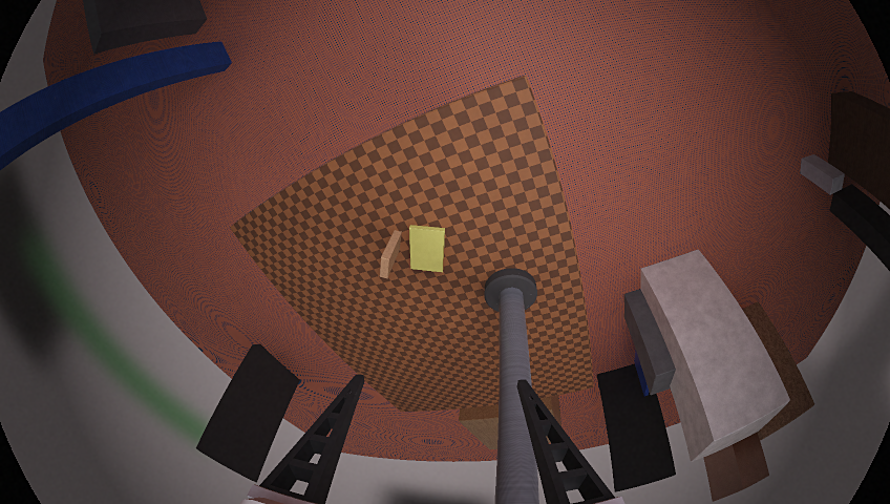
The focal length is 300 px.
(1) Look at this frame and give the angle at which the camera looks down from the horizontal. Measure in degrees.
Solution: 54 degrees.
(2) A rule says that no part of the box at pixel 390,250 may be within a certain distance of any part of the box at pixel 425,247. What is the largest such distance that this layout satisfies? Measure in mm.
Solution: 14 mm.
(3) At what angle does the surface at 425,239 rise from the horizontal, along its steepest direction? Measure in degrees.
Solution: 0 degrees.
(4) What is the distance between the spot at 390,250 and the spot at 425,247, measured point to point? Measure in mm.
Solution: 62 mm.
